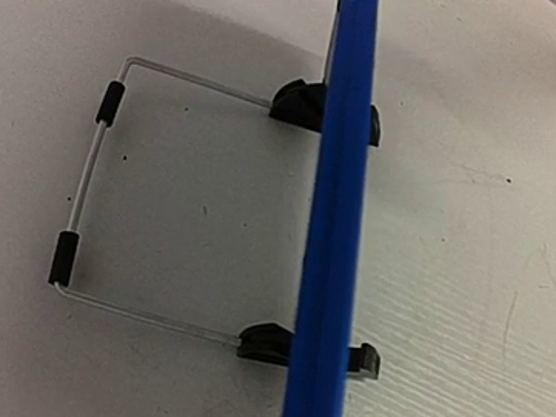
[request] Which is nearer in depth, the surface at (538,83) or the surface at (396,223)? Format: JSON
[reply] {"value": "surface at (396,223)"}
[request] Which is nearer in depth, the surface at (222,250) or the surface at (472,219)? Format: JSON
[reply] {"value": "surface at (222,250)"}
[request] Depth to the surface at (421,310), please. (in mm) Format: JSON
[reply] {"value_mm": 303}
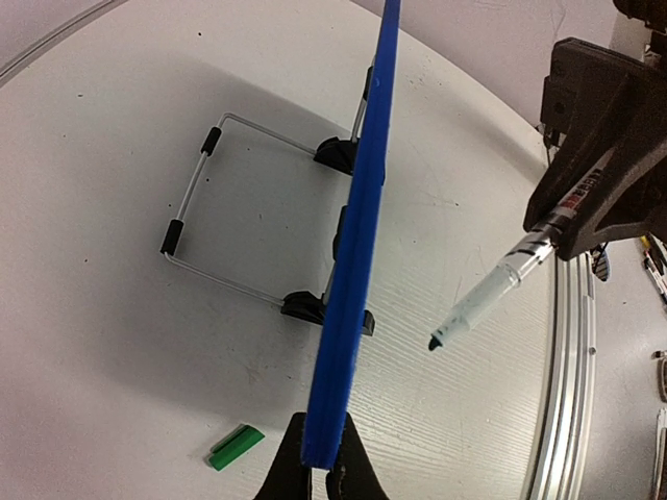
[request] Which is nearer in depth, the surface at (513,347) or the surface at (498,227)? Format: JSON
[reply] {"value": "surface at (513,347)"}
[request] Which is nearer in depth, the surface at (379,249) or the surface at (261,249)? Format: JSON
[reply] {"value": "surface at (261,249)"}
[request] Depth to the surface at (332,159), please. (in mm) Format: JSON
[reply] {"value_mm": 340}
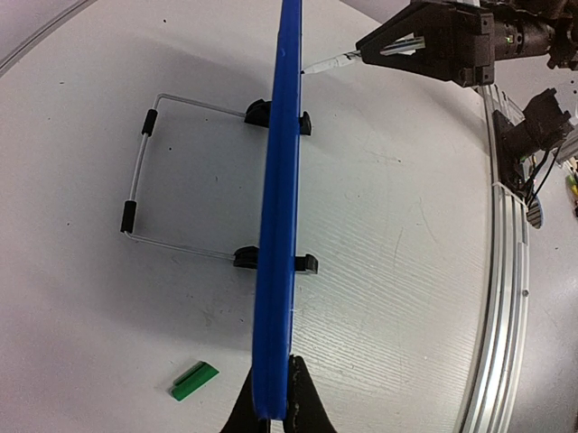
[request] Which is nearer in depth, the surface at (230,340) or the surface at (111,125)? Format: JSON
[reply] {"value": "surface at (230,340)"}
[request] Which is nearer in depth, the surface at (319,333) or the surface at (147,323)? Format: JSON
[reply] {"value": "surface at (147,323)"}
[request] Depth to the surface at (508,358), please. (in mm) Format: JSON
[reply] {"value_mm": 301}
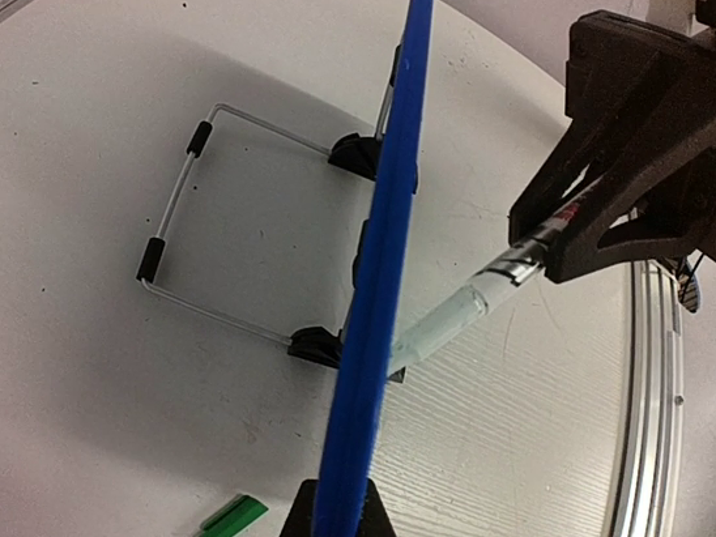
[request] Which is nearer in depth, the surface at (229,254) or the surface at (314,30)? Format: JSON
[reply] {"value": "surface at (229,254)"}
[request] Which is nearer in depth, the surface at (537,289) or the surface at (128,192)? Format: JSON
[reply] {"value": "surface at (128,192)"}
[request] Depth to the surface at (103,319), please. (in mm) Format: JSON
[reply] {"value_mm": 230}
